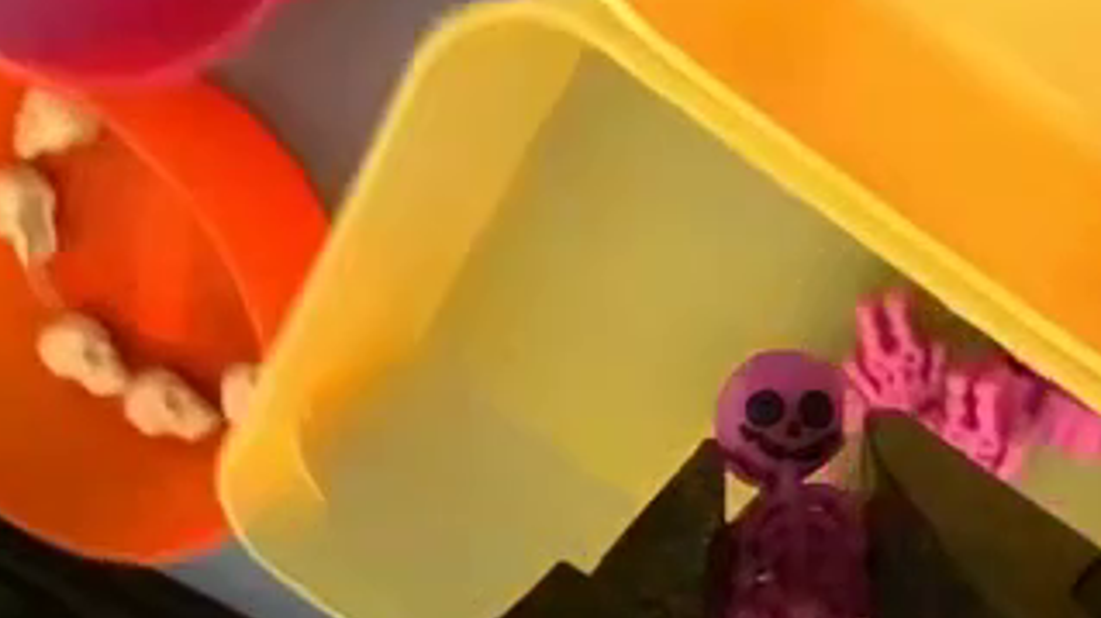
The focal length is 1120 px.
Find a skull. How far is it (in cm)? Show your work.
Pixel: (778, 419)
Edge pixels: (778, 353), (778, 485)
Apparent size = 485 − 353 = 132 px
Physical size ≈ 1.2 cm
Depth = focal length × physical size / apparent size = 1120 × 1.2 / 132 = 10.2 cm
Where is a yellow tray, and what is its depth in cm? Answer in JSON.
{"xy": [571, 260], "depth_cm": 23.8}
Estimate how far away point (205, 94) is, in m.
0.237
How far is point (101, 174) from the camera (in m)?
0.267
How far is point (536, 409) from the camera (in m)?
0.258
